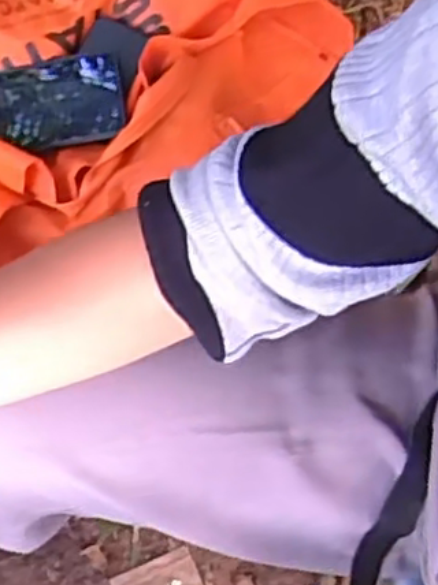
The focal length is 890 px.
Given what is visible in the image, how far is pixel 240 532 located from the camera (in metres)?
0.536

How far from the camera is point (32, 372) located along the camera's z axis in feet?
1.380

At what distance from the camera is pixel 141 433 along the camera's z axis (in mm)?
466

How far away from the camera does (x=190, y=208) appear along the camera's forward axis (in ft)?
1.302

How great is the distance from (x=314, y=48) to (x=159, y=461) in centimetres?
42.1

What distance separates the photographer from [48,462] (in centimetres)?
45.4

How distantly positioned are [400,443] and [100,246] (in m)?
0.214

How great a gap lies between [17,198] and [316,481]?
352mm

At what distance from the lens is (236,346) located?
443mm

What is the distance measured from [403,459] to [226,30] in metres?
0.399

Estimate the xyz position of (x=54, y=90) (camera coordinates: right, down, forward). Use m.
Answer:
(-0.143, -0.176, 0.758)

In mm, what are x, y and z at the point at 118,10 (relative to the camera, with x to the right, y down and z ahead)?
(-89, -249, 773)

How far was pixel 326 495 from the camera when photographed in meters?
0.526

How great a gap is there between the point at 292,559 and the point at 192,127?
34.7 cm

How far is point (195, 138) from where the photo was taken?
2.387 ft

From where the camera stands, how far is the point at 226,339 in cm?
43.7

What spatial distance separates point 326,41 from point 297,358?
1.165 feet

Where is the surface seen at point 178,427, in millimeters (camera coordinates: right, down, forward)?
(-22, 71, 472)
